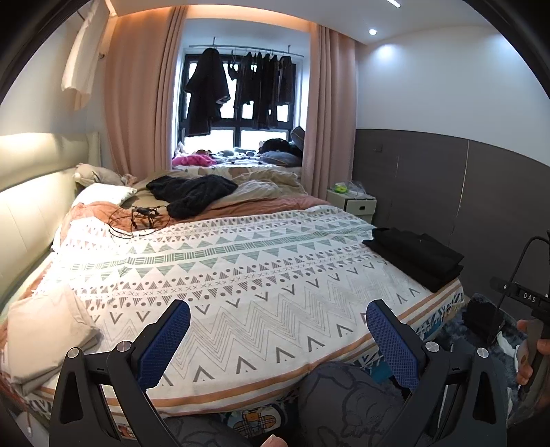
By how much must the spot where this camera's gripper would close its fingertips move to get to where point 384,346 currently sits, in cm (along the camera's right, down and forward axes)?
(5.5, 2.0, -4.4)

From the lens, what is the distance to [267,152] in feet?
7.19

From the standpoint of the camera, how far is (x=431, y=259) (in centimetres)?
57.4

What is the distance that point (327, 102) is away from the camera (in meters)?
1.69

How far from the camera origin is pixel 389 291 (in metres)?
0.56

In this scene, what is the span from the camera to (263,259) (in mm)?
740

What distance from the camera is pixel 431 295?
542mm

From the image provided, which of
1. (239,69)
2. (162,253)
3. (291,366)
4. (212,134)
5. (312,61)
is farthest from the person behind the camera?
(212,134)

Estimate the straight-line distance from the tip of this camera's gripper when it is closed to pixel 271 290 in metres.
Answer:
0.45

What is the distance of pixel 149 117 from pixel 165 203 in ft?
2.81

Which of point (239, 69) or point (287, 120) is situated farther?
point (287, 120)

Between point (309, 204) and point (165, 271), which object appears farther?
point (309, 204)

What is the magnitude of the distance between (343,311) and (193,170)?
5.579 ft

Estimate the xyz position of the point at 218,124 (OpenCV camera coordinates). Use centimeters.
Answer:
(-75.9, -148.9, 238.1)

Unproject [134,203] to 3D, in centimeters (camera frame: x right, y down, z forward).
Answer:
(-87.5, -21.9, 107.4)

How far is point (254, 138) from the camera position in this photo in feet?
8.60

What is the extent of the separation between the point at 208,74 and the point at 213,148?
103.7 centimetres

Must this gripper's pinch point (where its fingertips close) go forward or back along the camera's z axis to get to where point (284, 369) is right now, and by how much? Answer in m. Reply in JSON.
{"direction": "forward", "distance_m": 0.211}

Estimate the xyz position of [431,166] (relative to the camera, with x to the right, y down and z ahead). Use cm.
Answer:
(127.3, -59.2, 131.7)

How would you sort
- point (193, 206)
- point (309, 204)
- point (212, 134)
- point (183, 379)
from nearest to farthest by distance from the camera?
point (183, 379) < point (193, 206) < point (309, 204) < point (212, 134)

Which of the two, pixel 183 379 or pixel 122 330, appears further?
pixel 122 330

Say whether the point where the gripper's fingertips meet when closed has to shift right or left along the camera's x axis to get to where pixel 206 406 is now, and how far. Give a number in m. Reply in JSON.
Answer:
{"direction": "left", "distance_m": 0.120}

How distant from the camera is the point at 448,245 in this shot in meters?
1.27

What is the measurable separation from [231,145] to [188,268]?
2.35 m

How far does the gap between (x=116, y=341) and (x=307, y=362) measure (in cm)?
41.2

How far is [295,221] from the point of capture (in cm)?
108.9

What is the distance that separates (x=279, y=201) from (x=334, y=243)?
1.921 ft
